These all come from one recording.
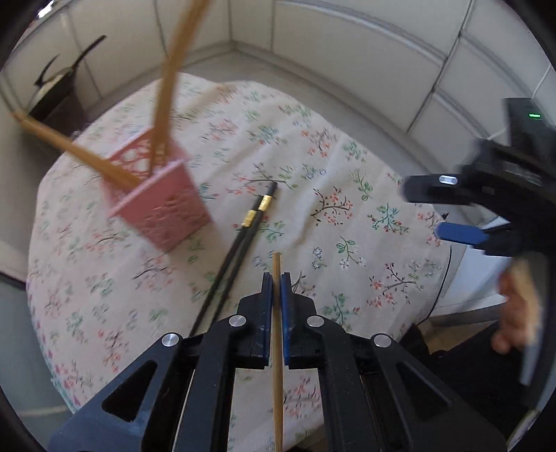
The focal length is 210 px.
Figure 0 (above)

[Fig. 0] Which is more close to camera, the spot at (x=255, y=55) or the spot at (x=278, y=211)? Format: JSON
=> {"value": "spot at (x=278, y=211)"}
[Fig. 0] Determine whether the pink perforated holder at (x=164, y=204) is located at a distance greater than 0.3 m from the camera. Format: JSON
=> {"value": false}
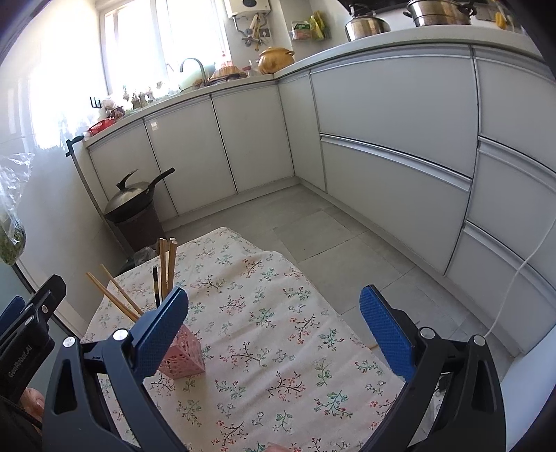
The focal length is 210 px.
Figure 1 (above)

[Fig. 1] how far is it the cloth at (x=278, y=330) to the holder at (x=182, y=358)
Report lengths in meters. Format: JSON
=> {"value_m": 0.166}
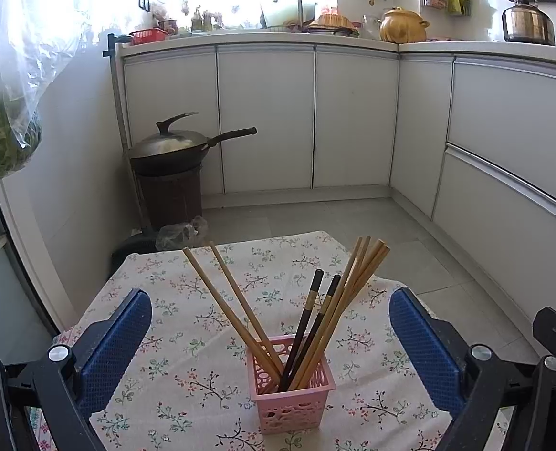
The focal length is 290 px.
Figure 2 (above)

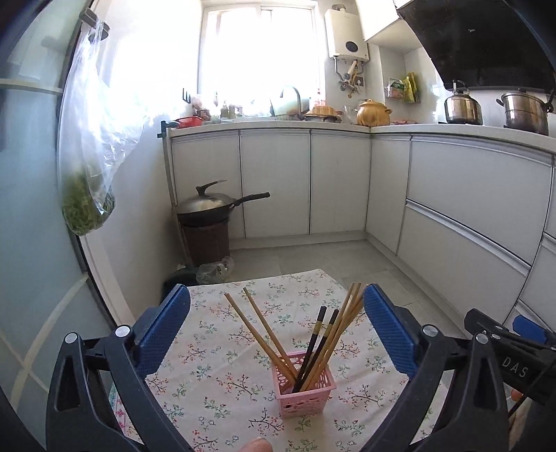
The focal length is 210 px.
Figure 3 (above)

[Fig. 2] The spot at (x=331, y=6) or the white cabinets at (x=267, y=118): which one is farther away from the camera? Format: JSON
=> {"value": "spot at (x=331, y=6)"}
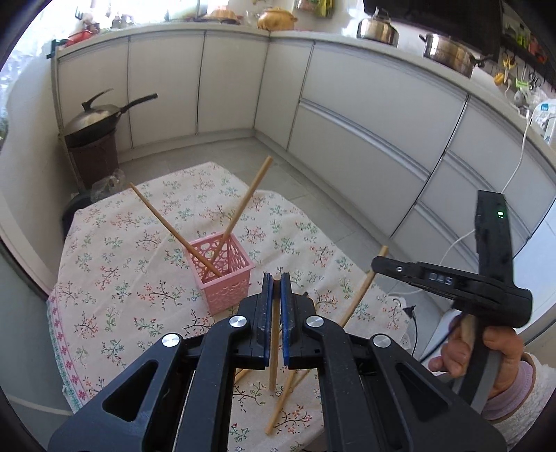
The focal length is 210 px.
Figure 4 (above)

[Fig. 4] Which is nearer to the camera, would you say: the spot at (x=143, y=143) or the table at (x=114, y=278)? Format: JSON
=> {"value": "table at (x=114, y=278)"}
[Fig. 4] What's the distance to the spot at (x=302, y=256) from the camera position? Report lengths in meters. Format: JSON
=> {"value_m": 0.431}
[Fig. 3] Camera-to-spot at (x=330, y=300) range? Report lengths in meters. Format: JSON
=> {"value_m": 0.509}
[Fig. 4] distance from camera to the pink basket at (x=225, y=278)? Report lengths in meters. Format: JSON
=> {"value_m": 0.253}
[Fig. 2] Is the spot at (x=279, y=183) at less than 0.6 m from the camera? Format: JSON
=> {"value": false}
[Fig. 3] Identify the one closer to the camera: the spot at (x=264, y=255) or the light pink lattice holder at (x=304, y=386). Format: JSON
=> {"value": "light pink lattice holder at (x=304, y=386)"}
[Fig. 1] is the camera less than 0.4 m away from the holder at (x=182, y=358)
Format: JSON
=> {"value": true}
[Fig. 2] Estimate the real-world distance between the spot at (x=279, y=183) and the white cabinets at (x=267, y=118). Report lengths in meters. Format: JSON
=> {"value_m": 0.311}
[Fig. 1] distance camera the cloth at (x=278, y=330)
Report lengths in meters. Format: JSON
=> {"value_m": 0.337}
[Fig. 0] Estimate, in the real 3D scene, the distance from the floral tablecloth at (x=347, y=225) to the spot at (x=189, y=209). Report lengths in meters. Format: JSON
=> {"value_m": 0.172}
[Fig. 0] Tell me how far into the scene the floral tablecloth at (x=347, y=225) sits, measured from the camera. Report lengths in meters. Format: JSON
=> {"value_m": 0.239}
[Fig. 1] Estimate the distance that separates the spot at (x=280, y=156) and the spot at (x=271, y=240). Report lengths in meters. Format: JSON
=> {"value_m": 0.608}
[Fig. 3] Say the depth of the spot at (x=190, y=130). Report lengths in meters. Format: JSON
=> {"value_m": 1.031}
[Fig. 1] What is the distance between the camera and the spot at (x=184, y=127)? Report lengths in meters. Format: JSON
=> {"value_m": 1.023}
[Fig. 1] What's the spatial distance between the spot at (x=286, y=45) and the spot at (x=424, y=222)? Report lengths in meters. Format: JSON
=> {"value_m": 1.577}
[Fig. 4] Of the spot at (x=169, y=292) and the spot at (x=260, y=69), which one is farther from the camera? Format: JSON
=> {"value": "spot at (x=260, y=69)"}
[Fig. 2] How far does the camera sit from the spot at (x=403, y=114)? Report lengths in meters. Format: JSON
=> {"value_m": 1.175}
